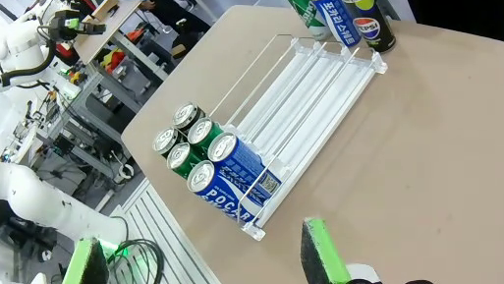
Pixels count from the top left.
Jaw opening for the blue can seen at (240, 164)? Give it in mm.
~56 mm

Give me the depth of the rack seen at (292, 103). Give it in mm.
~690 mm

